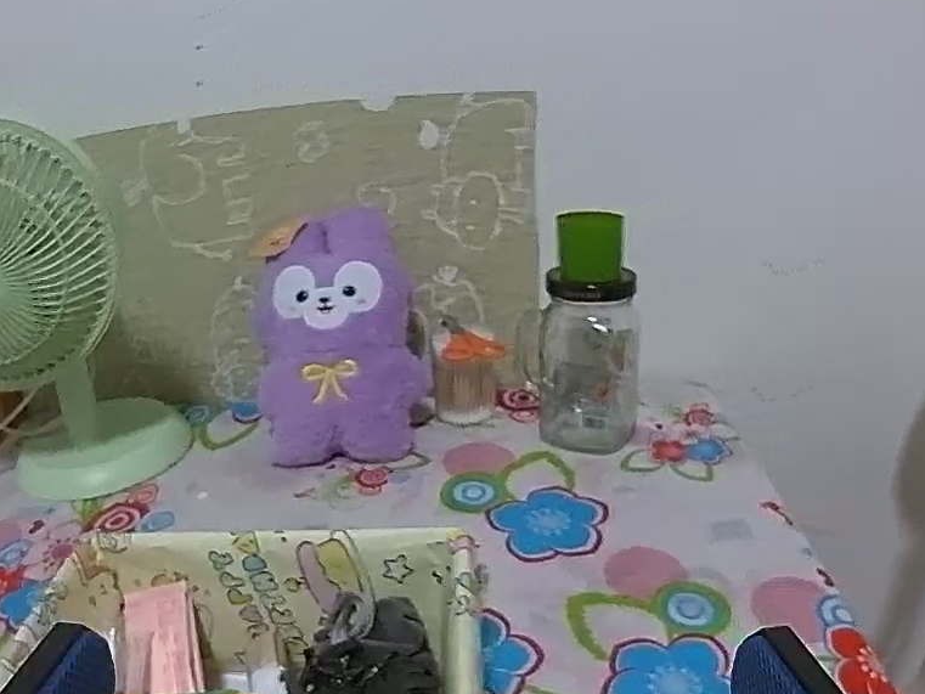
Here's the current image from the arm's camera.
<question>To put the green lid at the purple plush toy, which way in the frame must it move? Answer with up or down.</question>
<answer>Down.</answer>
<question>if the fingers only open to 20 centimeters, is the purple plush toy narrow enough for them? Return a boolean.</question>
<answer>True</answer>
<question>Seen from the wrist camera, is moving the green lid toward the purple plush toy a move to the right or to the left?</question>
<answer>Left.</answer>
